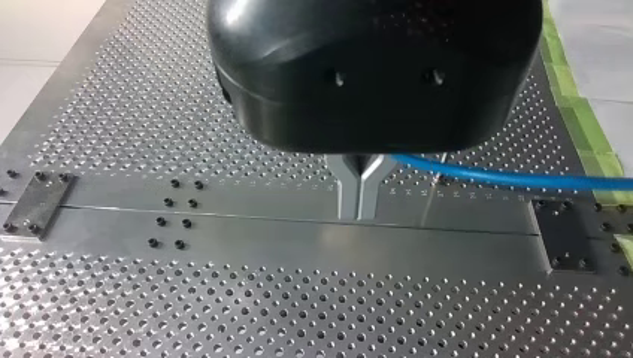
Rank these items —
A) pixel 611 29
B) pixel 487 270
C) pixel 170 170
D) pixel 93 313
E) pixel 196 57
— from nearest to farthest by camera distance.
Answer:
pixel 93 313 → pixel 487 270 → pixel 170 170 → pixel 196 57 → pixel 611 29

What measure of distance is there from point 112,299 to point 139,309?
0.108 feet

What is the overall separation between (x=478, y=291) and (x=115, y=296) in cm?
38.4

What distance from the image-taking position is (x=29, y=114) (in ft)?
2.163

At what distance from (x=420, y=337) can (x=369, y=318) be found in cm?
5.3

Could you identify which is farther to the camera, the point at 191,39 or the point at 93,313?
the point at 191,39

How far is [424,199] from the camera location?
568 millimetres

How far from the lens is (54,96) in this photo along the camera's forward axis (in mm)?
687

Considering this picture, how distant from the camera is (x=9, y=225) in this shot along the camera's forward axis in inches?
20.67

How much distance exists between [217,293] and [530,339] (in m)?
0.323

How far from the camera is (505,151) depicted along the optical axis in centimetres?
62.3

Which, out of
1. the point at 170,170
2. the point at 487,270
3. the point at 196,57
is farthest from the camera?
the point at 196,57

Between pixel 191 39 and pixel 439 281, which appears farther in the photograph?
pixel 191 39

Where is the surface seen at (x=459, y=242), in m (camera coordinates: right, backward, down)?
(0.159, -0.526, 0.057)

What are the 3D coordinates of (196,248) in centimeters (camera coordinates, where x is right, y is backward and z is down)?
(-14.3, -51.7, 6.3)

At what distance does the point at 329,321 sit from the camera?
463mm

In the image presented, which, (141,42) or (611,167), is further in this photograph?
(141,42)

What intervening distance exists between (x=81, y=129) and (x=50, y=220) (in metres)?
0.162

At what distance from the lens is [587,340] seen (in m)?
0.454

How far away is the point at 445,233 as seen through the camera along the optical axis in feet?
1.754

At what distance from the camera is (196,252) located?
0.513 metres

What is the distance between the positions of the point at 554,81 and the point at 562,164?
0.620 ft

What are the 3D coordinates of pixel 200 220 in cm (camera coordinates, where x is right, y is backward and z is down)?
(-14.5, -54.3, 3.2)
